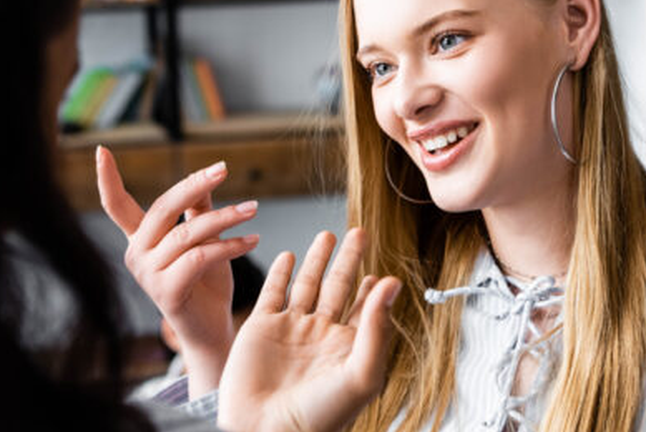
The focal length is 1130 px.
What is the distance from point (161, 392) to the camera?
4.49 feet

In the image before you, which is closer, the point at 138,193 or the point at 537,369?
the point at 537,369

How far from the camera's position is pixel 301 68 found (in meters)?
4.30

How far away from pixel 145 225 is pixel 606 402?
20.6 inches

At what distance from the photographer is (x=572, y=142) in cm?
133

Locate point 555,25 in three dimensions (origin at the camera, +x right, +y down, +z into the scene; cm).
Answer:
(26, -21, 128)

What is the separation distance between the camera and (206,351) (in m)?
1.25

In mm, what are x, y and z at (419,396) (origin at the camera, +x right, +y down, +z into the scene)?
(115, 217, 1385)

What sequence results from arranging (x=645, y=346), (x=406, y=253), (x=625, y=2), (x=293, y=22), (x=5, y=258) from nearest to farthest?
(x=5, y=258) → (x=645, y=346) → (x=406, y=253) → (x=625, y=2) → (x=293, y=22)

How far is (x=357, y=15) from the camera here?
1333 millimetres

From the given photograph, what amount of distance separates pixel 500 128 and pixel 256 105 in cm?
307

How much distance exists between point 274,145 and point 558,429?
2661 mm

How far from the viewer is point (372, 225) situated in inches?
57.9

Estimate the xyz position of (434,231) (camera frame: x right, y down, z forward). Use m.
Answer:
(0.15, 0.02, 1.52)

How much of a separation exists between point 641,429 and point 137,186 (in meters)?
2.73

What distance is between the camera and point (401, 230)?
1.49 m

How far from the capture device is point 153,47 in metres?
4.07

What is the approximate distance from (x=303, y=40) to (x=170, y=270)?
3200 millimetres

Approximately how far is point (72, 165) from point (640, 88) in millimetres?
1878

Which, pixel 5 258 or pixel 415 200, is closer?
pixel 5 258

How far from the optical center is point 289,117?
13.3ft

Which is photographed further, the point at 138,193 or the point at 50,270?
the point at 138,193

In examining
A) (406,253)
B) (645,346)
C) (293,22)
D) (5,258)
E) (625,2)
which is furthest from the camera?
(293,22)
